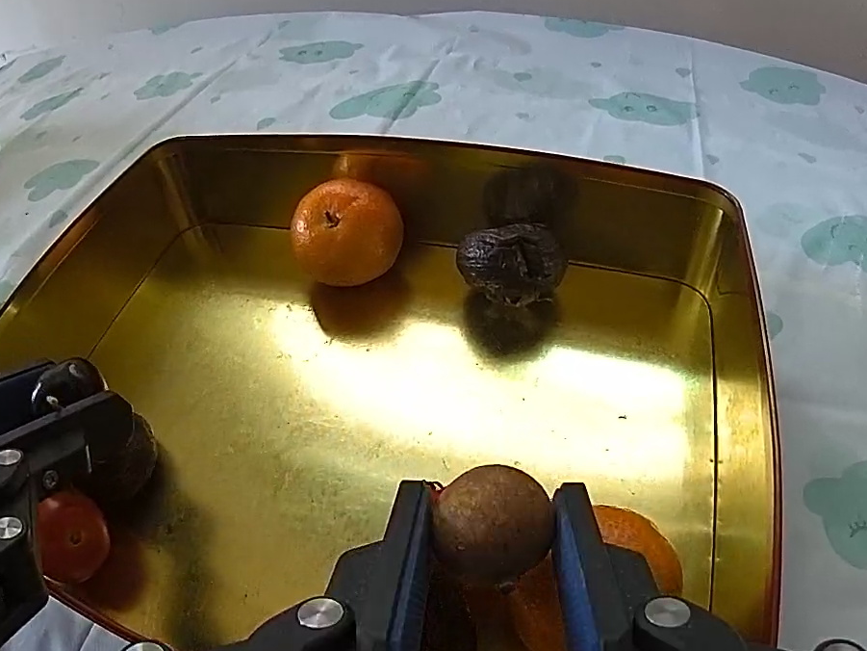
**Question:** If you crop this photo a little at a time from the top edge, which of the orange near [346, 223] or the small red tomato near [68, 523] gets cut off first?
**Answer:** the orange

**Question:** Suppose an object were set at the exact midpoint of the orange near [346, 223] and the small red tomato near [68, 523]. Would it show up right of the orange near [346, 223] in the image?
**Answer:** no

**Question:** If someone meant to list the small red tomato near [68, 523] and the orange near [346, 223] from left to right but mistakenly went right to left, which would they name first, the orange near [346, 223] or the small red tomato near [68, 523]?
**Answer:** the orange

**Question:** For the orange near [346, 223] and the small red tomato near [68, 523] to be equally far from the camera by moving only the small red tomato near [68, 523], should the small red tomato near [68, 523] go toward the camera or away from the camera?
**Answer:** away from the camera

